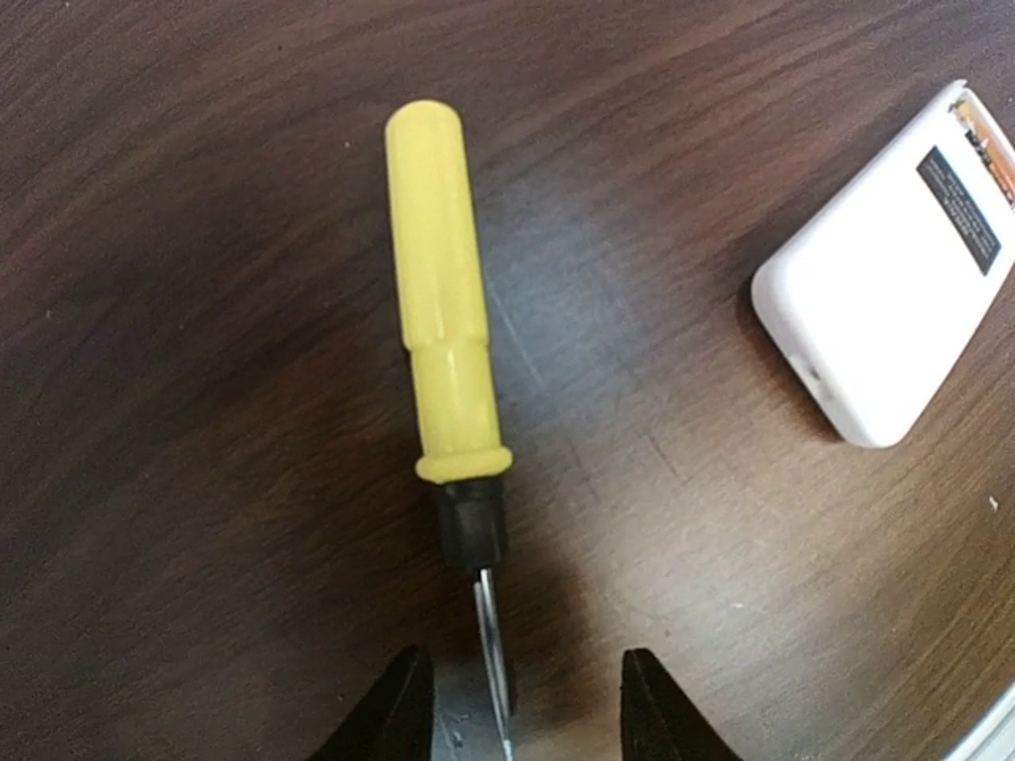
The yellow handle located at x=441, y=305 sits 10 cm from the camera.
